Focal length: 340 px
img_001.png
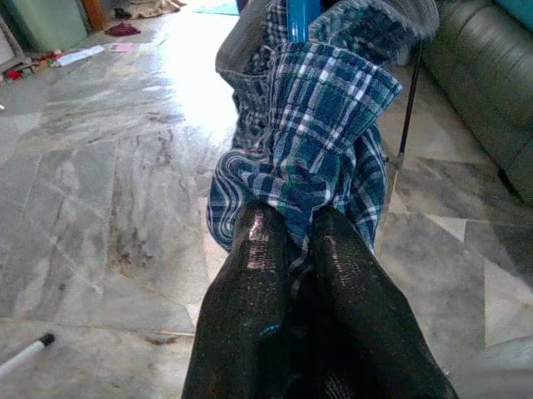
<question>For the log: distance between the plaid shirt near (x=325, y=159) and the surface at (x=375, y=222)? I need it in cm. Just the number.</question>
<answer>3</answer>
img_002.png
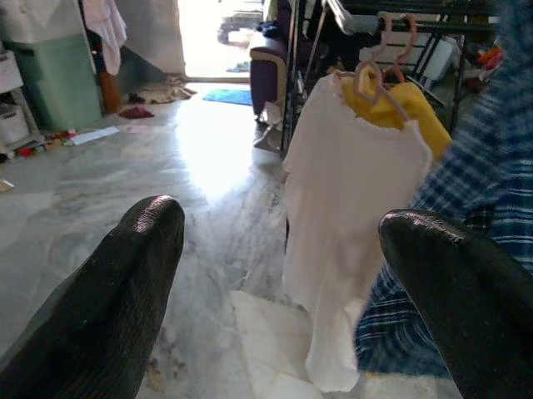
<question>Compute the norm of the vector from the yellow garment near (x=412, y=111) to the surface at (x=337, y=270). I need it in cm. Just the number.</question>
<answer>33</answer>
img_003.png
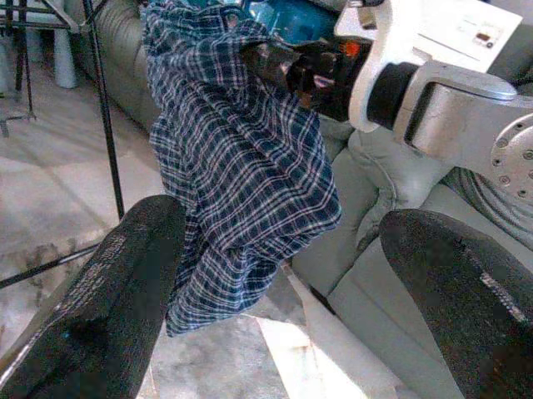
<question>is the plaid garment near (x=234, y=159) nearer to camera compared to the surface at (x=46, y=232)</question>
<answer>yes</answer>
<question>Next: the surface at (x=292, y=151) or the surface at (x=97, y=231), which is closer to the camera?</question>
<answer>surface at (x=292, y=151)</answer>
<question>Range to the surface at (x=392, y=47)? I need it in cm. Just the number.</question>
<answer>22</answer>
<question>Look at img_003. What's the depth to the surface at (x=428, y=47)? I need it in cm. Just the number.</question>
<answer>85</answer>
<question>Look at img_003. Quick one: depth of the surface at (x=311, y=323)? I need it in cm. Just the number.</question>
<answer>99</answer>
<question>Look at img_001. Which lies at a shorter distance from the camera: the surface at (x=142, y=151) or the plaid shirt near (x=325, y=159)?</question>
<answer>plaid shirt near (x=325, y=159)</answer>
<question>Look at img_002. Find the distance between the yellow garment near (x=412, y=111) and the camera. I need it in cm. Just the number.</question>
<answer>52</answer>
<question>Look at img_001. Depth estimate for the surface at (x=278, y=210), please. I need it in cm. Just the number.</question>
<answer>8</answer>
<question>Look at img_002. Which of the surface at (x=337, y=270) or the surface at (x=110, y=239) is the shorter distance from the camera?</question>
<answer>surface at (x=110, y=239)</answer>
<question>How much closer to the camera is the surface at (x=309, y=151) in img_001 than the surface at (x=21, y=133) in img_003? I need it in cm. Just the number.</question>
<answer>98</answer>
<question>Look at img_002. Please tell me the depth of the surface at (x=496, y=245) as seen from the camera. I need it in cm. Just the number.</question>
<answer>7</answer>
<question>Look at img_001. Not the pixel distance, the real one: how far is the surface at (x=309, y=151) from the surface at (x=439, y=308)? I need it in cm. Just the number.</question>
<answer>102</answer>
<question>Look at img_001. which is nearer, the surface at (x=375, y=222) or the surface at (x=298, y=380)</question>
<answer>surface at (x=298, y=380)</answer>
